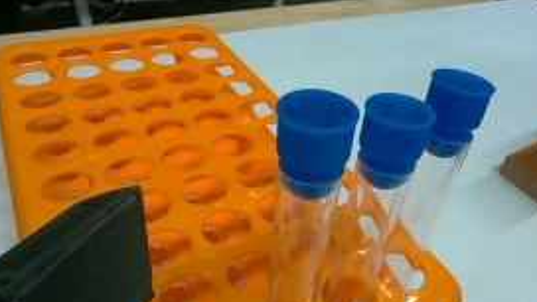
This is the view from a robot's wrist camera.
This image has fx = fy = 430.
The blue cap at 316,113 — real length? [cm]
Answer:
Approximately 2.2 cm.
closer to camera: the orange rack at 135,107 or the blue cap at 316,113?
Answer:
The blue cap.
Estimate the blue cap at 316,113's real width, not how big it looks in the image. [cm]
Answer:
Approximately 1.4 cm.
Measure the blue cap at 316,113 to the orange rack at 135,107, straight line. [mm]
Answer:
Approximately 152 mm.
